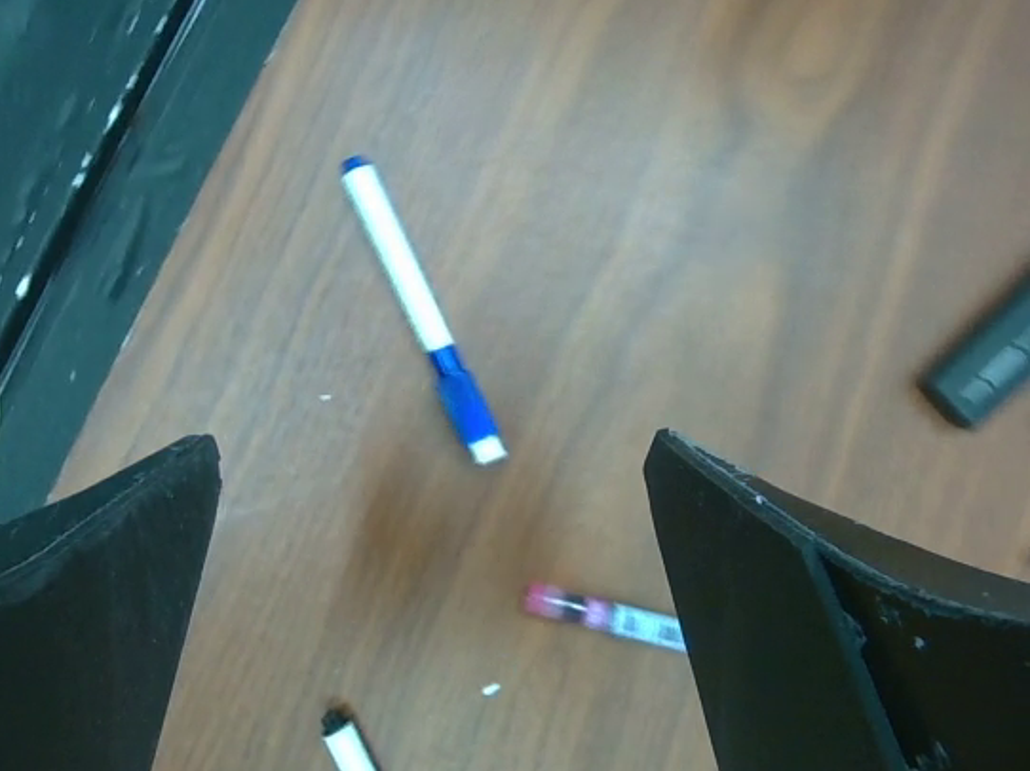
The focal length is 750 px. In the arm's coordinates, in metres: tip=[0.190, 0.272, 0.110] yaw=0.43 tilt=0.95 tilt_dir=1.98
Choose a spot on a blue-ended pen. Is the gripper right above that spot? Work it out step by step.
Blue-ended pen: at (462, 397)
Going straight down, the gripper lands at: (422, 435)
Gap right in the image ≈ 0.013 m
Gap up in the image ≈ 0.012 m
Image right, in the arm's axes = (cos(yaw), sin(yaw)) = (cos(0.43), sin(0.43)) = (0.909, 0.417)
Image up, in the arm's axes = (-sin(yaw), cos(yaw)) = (-0.417, 0.909)
Move = gap right * image right + gap up * image up = 0.013 * (0.909, 0.417) + 0.012 * (-0.417, 0.909) = (0.007, 0.016) m
New position = tip + move = (0.190, 0.272) + (0.007, 0.016) = (0.197, 0.288) m
Distance to move = sqrt(0.007^2 + 0.016^2) = 0.017 m
Lined up (within 0.02 m)? 0.017 < 0.02, so yes
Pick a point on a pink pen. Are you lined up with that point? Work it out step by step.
Pink pen: at (618, 620)
Going straight down, the gripper lands at: (422, 435)
Gap right in the image ≈ 0.063 m
Gap up in the image ≈ -0.060 m
Image right, in the arm's axes = (cos(yaw), sin(yaw)) = (cos(0.43), sin(0.43)) = (0.909, 0.417)
Image up, in the arm's axes = (-sin(yaw), cos(yaw)) = (-0.417, 0.909)
Move = gap right * image right + gap up * image up = 0.063 * (0.909, 0.417) + (-0.060) * (-0.417, 0.909) = (0.082, -0.028) m
New position = tip + move = (0.190, 0.272) + (0.082, -0.028) = (0.272, 0.244) m
Distance to move = sqrt(0.082^2 + (-0.028)^2) = 0.087 m
Lined up (within 0.02 m)? 0.087 >= 0.02, so no
